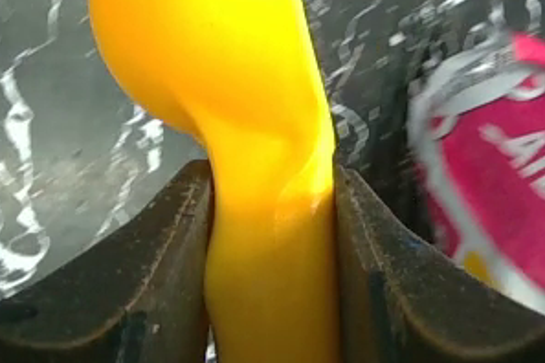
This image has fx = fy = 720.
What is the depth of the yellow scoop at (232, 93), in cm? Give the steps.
Physical size ≈ 3.5 cm
Opposite edges: (134, 100), (323, 88)
Size in pixels = √((323 - 134)² + (100 - 88)²) = 189 px
Distance from the camera = focal length · physical size / size in pixels = 720 · 3.5 / 189 = 13.3 cm
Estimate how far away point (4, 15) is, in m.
0.32
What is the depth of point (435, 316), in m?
0.07
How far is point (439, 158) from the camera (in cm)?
42.6
